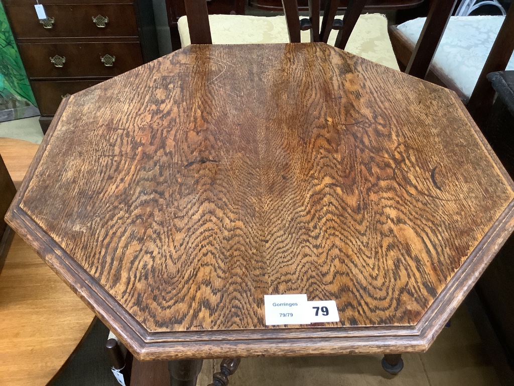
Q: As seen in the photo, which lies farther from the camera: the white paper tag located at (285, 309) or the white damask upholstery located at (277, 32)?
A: the white damask upholstery
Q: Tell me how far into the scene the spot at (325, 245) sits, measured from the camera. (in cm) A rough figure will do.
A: around 76 centimetres
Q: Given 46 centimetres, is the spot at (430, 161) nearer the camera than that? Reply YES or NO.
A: NO
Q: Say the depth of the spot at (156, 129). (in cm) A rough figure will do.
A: around 88 centimetres
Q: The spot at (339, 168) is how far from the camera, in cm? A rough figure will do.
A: around 84 centimetres
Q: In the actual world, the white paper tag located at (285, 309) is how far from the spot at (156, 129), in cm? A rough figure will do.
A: around 33 centimetres
